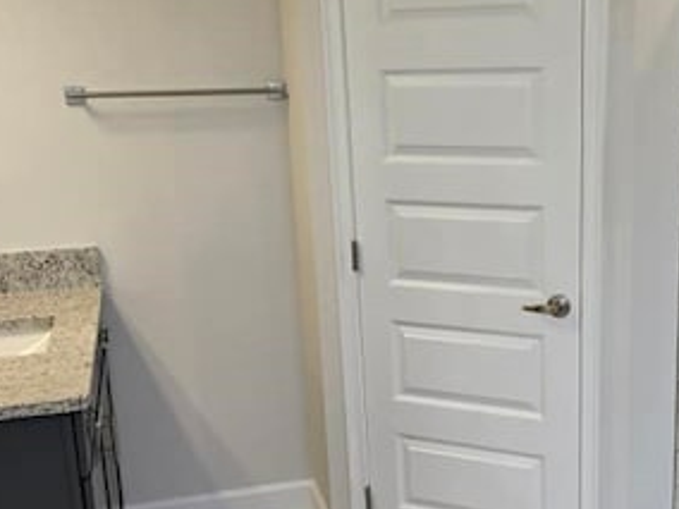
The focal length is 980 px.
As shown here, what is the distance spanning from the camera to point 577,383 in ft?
8.91

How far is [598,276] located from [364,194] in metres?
0.75

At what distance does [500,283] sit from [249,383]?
1.17m

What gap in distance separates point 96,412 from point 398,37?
1.30 metres

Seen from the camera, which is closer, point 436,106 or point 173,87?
point 436,106

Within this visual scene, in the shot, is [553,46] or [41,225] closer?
[553,46]

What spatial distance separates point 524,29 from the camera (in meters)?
2.63

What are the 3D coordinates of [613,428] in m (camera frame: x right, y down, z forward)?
(0.77, 0.49, 2.69)

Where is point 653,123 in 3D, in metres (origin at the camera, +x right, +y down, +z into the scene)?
(0.83, -0.35, 2.54)

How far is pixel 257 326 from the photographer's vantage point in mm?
3543

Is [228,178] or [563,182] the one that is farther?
[228,178]

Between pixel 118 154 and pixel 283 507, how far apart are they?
4.56ft

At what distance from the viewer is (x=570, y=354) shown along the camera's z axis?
2716 mm

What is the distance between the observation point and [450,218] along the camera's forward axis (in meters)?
2.84

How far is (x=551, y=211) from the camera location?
8.75ft

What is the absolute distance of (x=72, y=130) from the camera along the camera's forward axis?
3.33m

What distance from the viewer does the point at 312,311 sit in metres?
3.28

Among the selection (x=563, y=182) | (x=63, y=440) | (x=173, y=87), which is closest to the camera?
(x=63, y=440)

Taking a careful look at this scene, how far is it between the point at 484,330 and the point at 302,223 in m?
0.77

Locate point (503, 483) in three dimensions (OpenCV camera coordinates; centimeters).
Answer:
(49, 70, 291)

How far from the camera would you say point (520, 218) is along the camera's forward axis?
2.72 meters

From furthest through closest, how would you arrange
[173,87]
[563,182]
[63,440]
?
[173,87]
[563,182]
[63,440]

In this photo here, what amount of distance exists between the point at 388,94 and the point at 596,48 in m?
0.63
